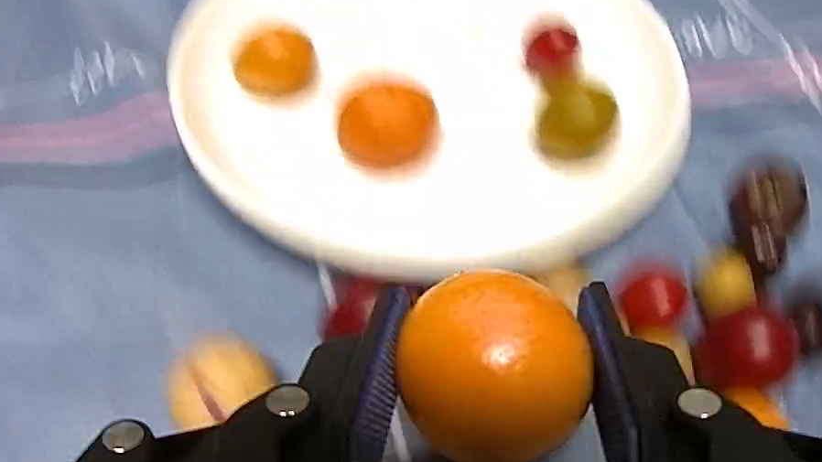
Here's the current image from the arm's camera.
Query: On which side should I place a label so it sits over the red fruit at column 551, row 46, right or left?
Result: Right.
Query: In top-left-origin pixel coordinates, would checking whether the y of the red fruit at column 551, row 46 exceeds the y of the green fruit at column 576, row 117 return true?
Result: No.
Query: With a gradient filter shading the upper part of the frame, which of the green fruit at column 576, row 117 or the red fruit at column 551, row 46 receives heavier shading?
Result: The red fruit.
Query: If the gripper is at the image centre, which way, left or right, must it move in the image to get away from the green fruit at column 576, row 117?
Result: Left.
